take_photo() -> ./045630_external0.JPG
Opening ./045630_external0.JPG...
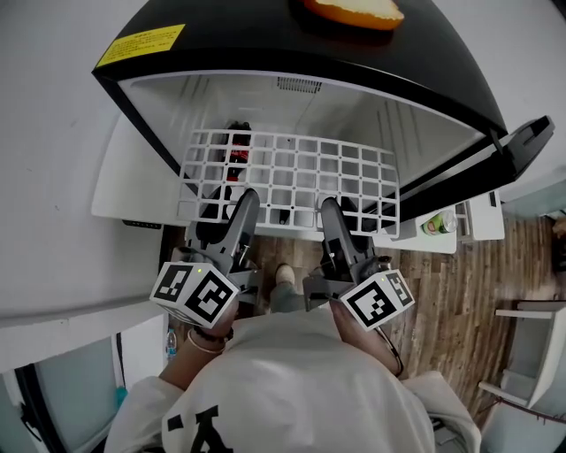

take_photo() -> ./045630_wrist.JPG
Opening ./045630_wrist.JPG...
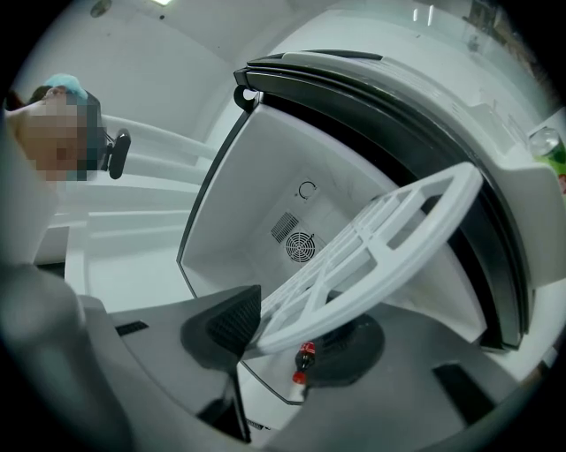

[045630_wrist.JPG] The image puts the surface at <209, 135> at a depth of 115.2 cm.
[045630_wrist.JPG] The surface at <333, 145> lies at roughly 11.6 cm from the camera.
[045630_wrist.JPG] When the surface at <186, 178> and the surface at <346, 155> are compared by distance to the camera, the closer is the surface at <346, 155>.
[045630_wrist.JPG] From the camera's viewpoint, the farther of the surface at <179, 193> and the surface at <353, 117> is the surface at <179, 193>.
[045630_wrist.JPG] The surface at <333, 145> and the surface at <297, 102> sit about 5.7 cm from each other.
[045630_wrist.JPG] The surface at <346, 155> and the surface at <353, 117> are 3.9 cm apart.
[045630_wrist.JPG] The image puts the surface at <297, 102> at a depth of 10.4 cm.
